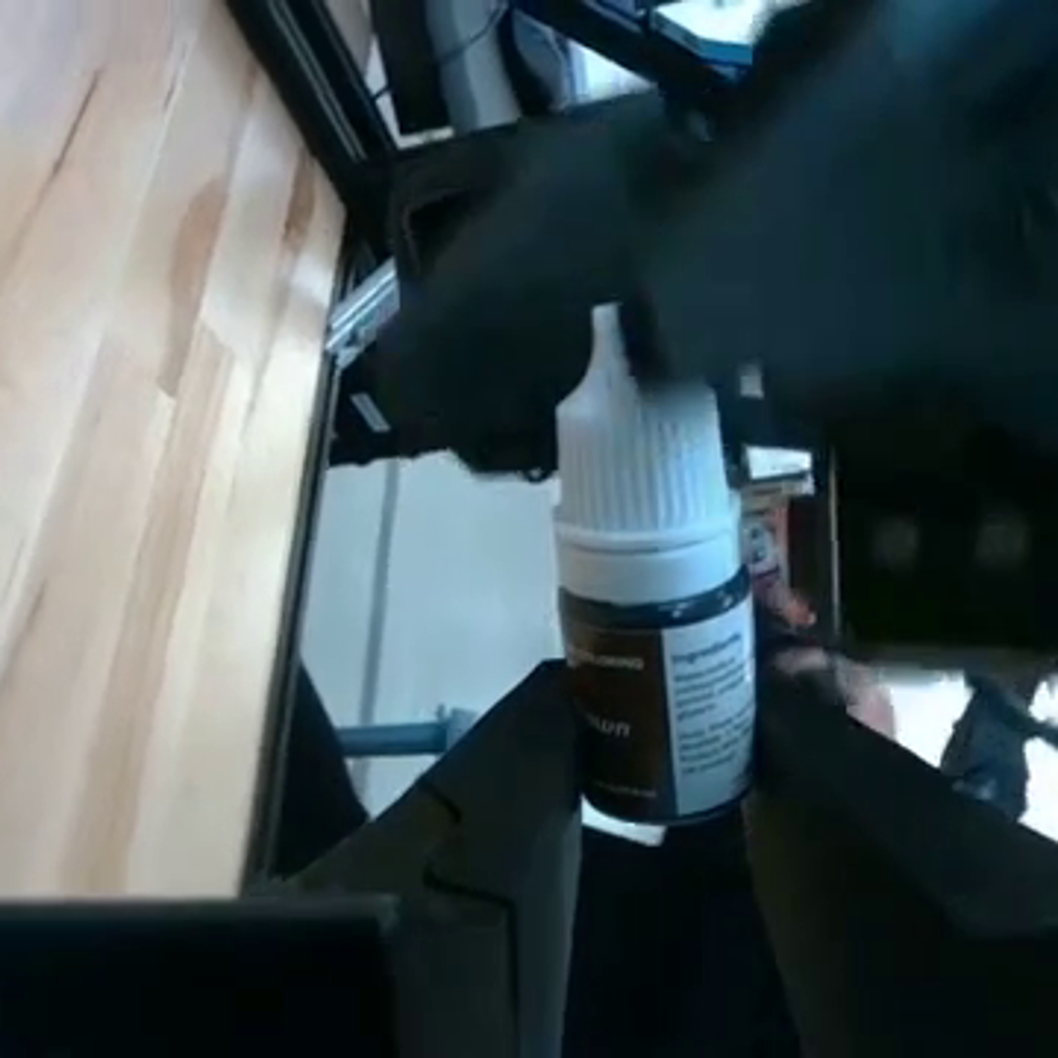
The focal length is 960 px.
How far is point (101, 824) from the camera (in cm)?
30.9
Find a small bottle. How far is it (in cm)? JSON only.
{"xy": [653, 574], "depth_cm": 8.2}
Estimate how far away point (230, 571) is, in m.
0.401
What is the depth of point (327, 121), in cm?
52.5
